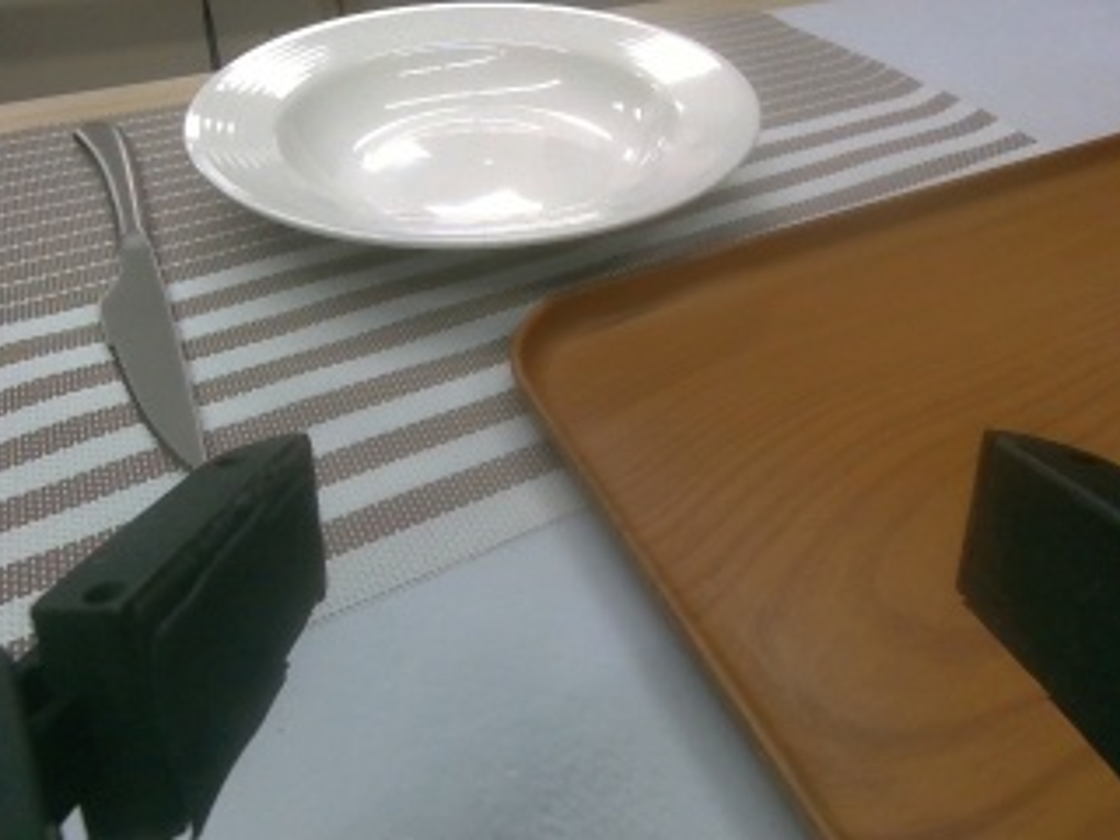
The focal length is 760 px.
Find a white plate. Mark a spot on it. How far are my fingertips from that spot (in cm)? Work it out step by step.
Where the fingertips would meet: pixel (632, 470), depth: about 11.4 cm
White plate: pixel (435, 127), depth: about 32.8 cm
Forward = object depth - fingertip depth = 32.8 - 11.4 = 21.4 cm
Right of the fingertips: about -6.7 cm
Down from the fingertips: about -13.4 cm
Total distance = sqrt(forward^2 + right^2 + down^2) = sqrt(21.4^2 + (-6.7)^2 + (-13.4)^2) = 26.1 cm
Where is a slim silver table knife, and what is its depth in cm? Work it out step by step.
Pixel: (141, 337)
Edges: (104, 305), (162, 290)
Size in pixels = sqrt((162 - 104)^2 + (305 - 290)^2) = 60 px
Real size: about 1.8 cm
Distance from the camera = focal length * real size / size in pixels = 760 * 1.8 / 60 = 22.8 cm
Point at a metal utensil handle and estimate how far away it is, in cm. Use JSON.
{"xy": [99, 138], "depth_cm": 32.4}
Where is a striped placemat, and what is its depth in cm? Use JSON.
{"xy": [348, 337], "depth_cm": 23.8}
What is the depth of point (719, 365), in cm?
22.7
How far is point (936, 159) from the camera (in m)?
0.329
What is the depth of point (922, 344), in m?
0.237
